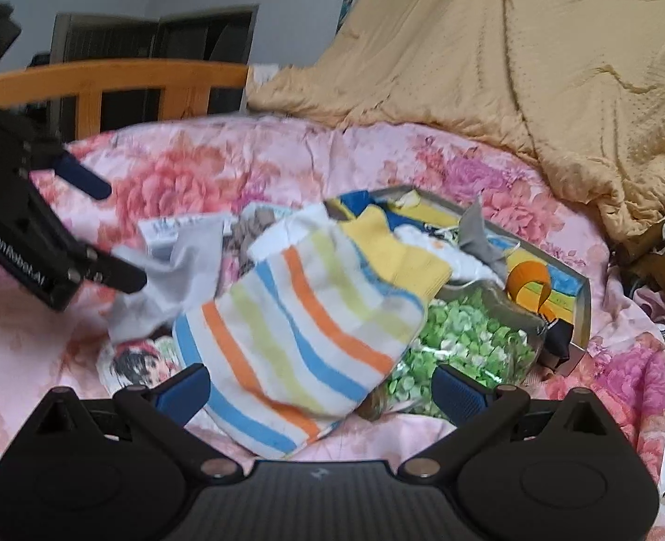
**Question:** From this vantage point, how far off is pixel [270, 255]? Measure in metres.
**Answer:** approximately 0.255 metres

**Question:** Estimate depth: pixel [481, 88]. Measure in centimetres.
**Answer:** approximately 71.4 centimetres

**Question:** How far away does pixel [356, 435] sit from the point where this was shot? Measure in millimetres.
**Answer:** approximately 195 millimetres

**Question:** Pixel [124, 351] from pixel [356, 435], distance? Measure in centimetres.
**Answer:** approximately 15.1 centimetres

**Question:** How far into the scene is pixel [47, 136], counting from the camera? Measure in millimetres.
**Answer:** approximately 168 millimetres

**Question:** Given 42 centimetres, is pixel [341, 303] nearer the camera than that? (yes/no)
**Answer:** yes

